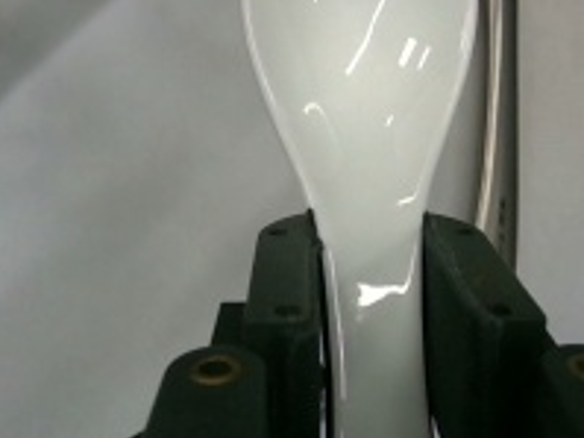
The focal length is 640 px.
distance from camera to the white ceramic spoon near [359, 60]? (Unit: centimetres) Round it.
9 cm
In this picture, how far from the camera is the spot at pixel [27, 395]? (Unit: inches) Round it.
7 in
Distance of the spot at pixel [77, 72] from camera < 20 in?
yep
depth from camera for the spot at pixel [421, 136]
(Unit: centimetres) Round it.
9 cm
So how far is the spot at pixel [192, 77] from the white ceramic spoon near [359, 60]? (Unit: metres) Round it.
0.11 m
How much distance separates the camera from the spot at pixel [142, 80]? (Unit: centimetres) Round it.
19 cm
